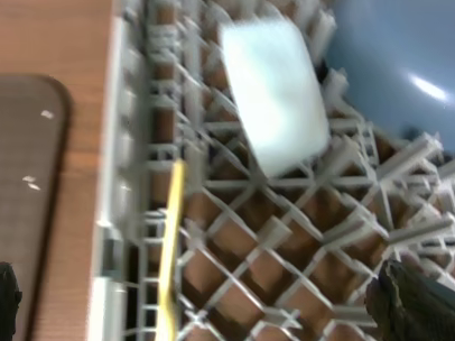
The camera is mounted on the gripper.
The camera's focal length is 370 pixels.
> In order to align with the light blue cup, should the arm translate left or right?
Right
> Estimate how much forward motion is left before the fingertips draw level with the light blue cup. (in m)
Approx. 0.191m
